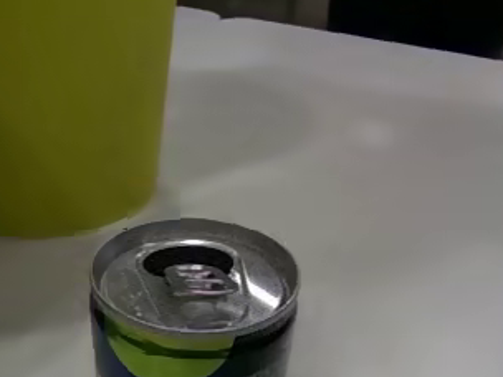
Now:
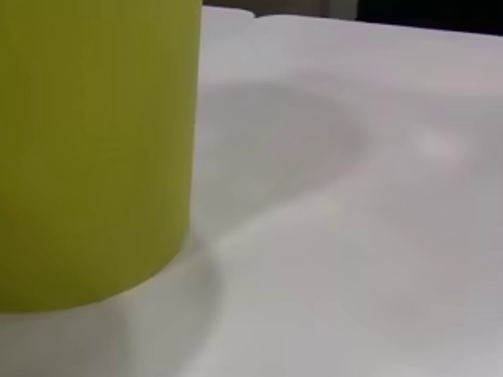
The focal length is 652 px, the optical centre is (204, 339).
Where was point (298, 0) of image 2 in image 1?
[264, 13]
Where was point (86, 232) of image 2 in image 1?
[75, 169]
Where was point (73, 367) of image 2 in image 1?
[61, 278]
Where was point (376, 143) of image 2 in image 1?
[321, 126]
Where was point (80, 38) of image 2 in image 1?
[82, 5]
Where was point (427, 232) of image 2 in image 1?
[357, 195]
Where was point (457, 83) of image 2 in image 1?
[395, 84]
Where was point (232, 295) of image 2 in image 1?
hidden
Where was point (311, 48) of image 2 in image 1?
[271, 47]
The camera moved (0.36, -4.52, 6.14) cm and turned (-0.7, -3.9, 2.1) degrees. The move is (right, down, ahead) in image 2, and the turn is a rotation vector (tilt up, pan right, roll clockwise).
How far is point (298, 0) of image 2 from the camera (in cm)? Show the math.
Same point in image 1: (264, 13)
Lens distortion: small
Corrected for the turn = (264, 13) rotated by (0.7, 3.9, -2.1) degrees = (297, -3)
Parallax in y = -3 - 0 = -3 px, too small to triangulate
Estimated depth ≈ 286.3 cm
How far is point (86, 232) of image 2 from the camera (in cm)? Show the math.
Same point in image 1: (75, 169)
Lens distortion: small
Corrected for the turn = (75, 169) rotated by (0.7, 3.9, -2.1) degrees = (114, 166)
Parallax in y = 166 - 232 = -66 px
Pixels from centre = 166 - 339 = -173 px
Depth = (focal length × move down - pixels from centre × move ahead) / parallax = (652 × (-4.52) - (-173) × 6.14) / (-66) = (-2947.04 - (-1062.22)) / (-66) = -1884.82 / (-66) = 28.6 cm
